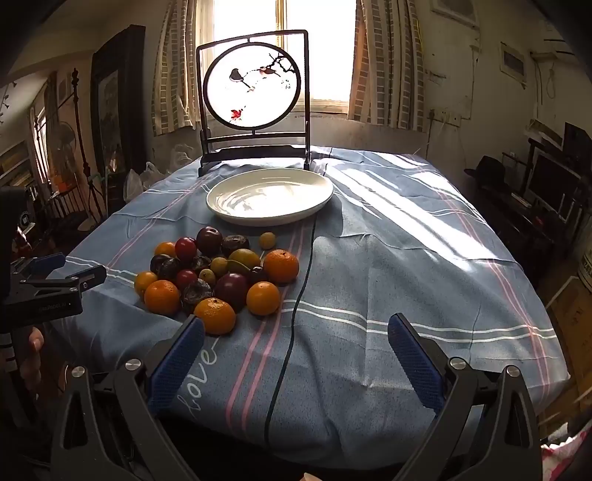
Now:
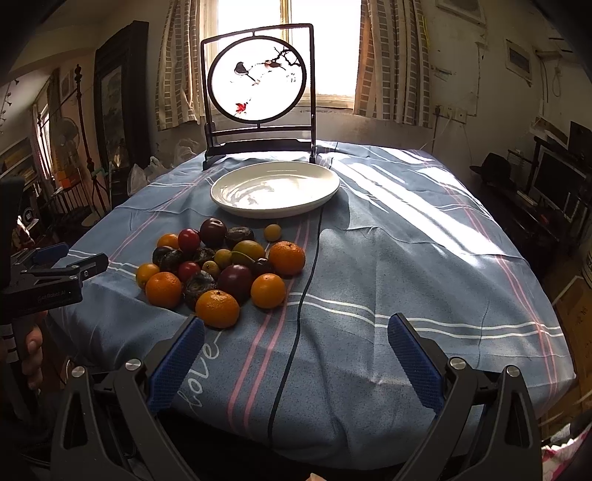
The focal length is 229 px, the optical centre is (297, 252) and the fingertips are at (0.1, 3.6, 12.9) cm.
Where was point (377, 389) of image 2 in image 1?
[368, 392]
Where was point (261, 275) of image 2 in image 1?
[256, 283]
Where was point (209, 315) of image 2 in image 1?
[207, 322]
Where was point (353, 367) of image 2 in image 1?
[345, 372]
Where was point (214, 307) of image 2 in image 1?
[211, 315]
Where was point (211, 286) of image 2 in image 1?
[208, 294]
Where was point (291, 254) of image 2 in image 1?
[285, 262]
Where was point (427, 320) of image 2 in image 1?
[418, 325]
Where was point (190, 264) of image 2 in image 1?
[187, 272]
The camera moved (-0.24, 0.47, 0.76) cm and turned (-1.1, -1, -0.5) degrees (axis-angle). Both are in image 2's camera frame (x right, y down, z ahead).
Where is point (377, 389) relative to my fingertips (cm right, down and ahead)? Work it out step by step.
Same point in image 1: (368, 392)
Lens distortion: too large to triangulate
Depth by eye ≈ 14.7 cm
Right of the camera ≈ 6.2 cm
Down from the camera ≈ 10.7 cm
Offset = (right, down, depth) - fingertips = (6.2, 10.7, 14.7) - (0.1, 3.6, 12.9) = (6.1, 7.1, 1.8) cm
If I closed now, would that point be between the fingertips? no
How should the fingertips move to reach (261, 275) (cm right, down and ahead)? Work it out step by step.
Same point in image 1: (256, 283)
Lens distortion: small
With the camera's turn undone = (256, 283) rotated by (1.1, 1, 0.5) degrees = (260, 278)
Shift in y = 278 - 275 = 3 px, too small to triangulate
Depth by eye ≈ 24.5 cm
Right of the camera = (x - centre x) * depth / focal length = (261 - 297) * 24.5 / 229 = -3.9 cm
Down from the camera = (y - centre y) * depth / focal length = (275 - 252) * 24.5 / 229 = 2.5 cm
Offset = (right, down, depth) - fingertips = (-3.9, 2.5, 24.5) - (0.1, 3.6, 12.9) = (-4.0, -1.1, 11.6) cm
If I closed now, would that point be between the fingertips? no
